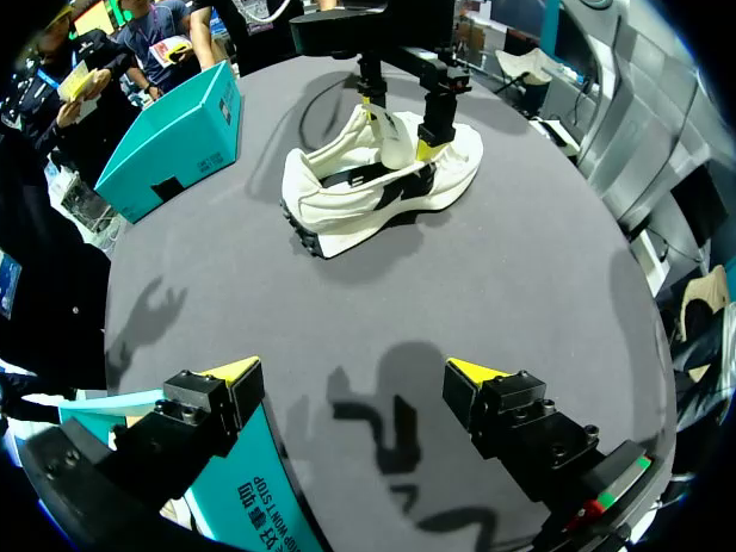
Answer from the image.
Compared with pixel 536,179, is pixel 412,271 closer to the camera? Yes
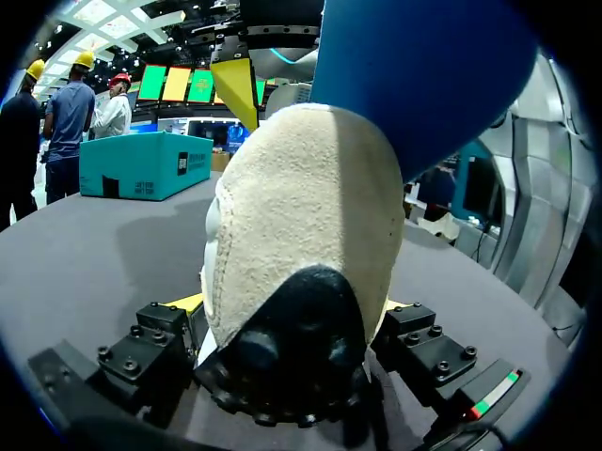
Compared with pixel 421,299, is pixel 423,348 closer to the camera? Yes
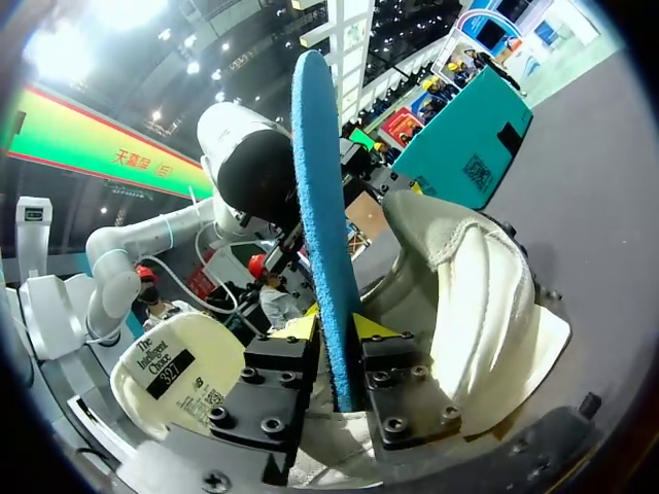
Compared with pixel 475,114, is pixel 407,230 closer to the camera? Yes
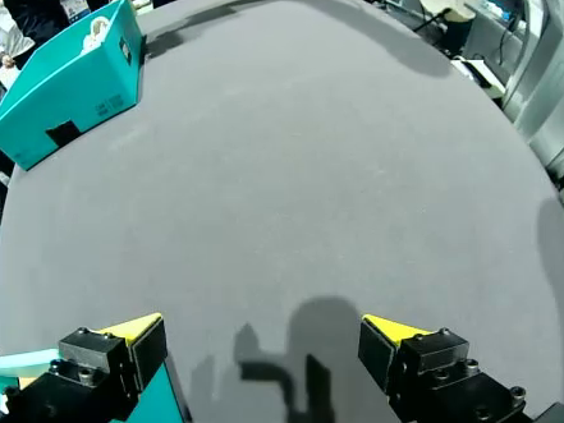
Compared with pixel 475,231, is pixel 423,69 closer to the camera? No
